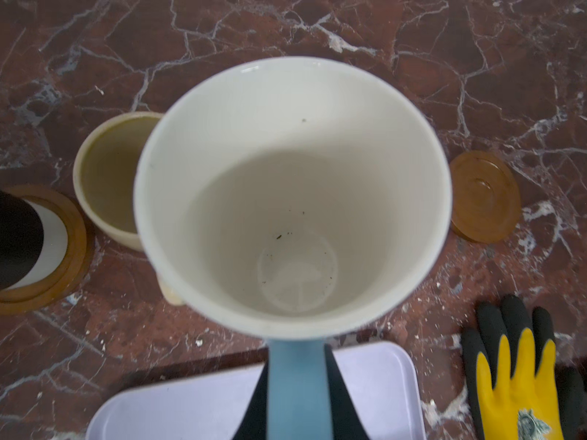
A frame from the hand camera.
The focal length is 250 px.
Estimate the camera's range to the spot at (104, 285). The depth is 24.8 cm.
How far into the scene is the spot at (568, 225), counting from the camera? Its depth is about 31.8 cm.
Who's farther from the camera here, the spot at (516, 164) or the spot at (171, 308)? The spot at (516, 164), I'd say.
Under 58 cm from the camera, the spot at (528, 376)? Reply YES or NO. YES.
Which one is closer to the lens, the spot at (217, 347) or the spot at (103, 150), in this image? The spot at (103, 150) is closer.
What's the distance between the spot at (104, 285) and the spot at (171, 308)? Roughly 6.7 cm.
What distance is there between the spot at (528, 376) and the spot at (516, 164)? Looks like 24.1 cm.
